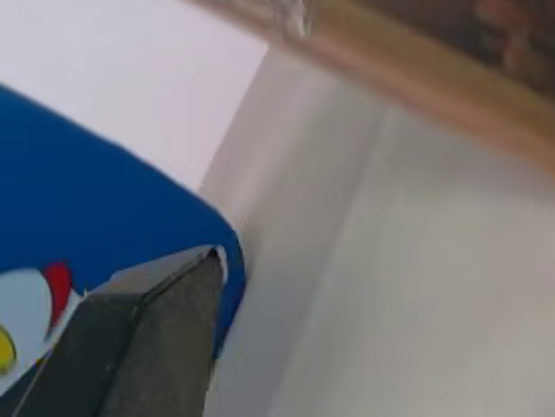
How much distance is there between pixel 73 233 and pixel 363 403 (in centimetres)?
19.2

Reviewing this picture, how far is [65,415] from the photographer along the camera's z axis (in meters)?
0.068

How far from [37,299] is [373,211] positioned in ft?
0.507

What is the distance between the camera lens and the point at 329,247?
33.2 centimetres

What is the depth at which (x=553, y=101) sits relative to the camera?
0.606ft

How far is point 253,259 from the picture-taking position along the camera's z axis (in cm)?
43.2

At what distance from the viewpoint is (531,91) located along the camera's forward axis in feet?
0.599

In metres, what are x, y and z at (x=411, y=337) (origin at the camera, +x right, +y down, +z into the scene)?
(0.039, 0.038, 0.226)

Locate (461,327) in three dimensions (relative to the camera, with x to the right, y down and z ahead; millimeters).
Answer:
(49, 31, 204)

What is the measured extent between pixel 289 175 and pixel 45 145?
13.4cm

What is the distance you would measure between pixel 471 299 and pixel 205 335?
0.123m

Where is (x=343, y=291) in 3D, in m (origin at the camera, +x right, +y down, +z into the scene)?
(0.025, 0.031, 0.292)

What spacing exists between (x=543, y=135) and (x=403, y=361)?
8.0cm

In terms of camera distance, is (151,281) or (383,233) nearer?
(151,281)

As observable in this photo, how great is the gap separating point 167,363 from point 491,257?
0.144 meters

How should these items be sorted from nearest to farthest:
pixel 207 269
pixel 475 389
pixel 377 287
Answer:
1. pixel 207 269
2. pixel 475 389
3. pixel 377 287

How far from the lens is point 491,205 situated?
0.226 m

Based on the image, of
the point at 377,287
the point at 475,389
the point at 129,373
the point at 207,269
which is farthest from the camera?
the point at 377,287

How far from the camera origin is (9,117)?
38.8 centimetres

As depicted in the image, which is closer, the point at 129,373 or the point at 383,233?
the point at 129,373

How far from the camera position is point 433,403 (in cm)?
19.7

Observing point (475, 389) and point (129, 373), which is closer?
point (129, 373)

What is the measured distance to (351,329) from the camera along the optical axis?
0.269 meters
